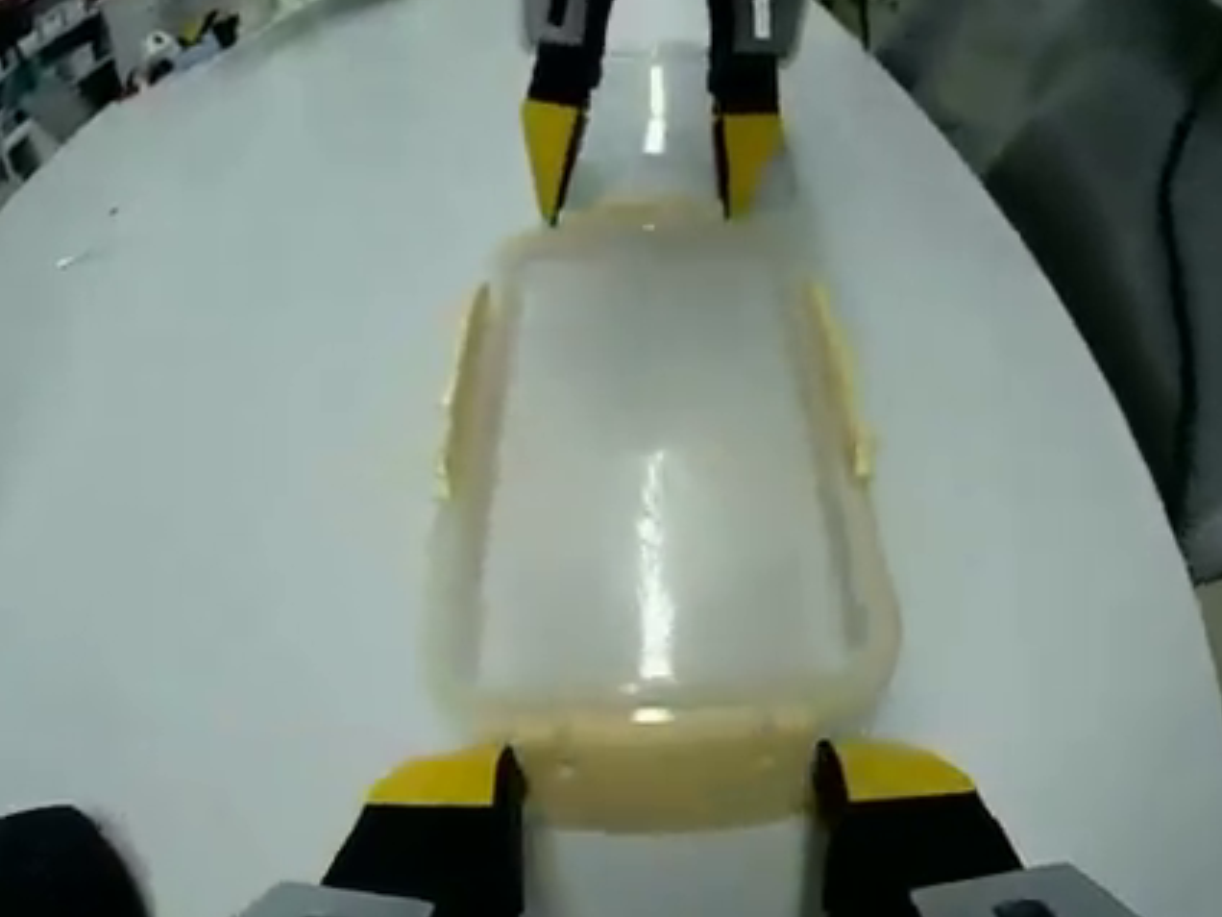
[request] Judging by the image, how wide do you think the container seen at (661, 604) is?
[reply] 119 mm
